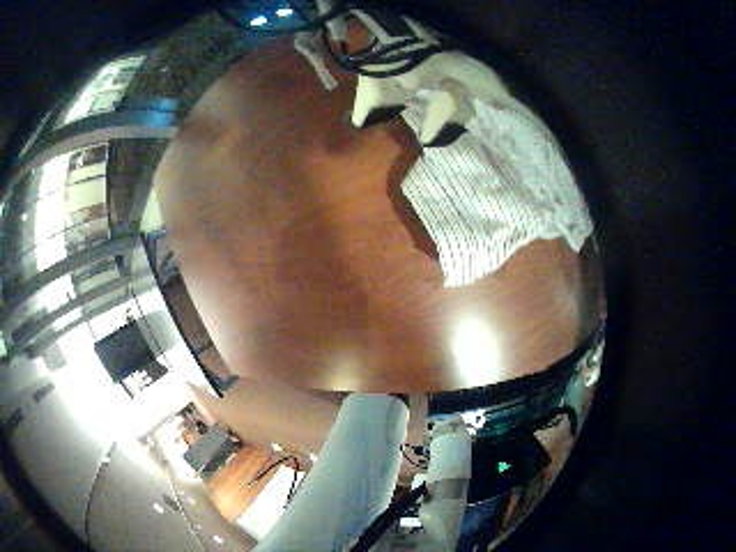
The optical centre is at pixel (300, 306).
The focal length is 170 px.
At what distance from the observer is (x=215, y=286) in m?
0.319

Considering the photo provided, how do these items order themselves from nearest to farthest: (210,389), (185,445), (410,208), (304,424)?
(410,208) → (210,389) → (304,424) → (185,445)

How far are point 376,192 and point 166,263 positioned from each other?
2.078 meters

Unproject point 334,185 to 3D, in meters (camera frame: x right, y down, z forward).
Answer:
(0.036, -0.124, 0.152)

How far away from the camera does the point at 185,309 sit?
232.4 centimetres

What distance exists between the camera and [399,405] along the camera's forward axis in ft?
3.005

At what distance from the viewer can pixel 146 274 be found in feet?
1.913

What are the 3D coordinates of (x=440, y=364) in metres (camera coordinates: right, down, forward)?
(0.173, 0.072, 0.167)

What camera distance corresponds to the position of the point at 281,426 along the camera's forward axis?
2346mm

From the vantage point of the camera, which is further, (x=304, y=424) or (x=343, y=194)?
(x=304, y=424)

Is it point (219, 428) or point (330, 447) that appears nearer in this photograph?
point (330, 447)

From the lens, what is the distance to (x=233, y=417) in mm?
3522

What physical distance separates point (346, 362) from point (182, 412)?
28.437 feet

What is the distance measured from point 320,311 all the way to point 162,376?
22.868 feet

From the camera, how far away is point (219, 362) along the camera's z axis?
228.8 cm

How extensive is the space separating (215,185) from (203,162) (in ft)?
0.198

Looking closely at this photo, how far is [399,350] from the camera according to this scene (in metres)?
0.190

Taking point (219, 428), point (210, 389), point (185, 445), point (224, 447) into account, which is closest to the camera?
point (210, 389)

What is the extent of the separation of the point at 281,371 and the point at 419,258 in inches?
11.50

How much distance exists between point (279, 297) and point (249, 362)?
201 millimetres

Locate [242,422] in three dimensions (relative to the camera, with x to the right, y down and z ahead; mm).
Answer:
(-1278, 2613, 3304)

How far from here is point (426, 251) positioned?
13.7 centimetres

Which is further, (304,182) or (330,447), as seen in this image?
(330,447)
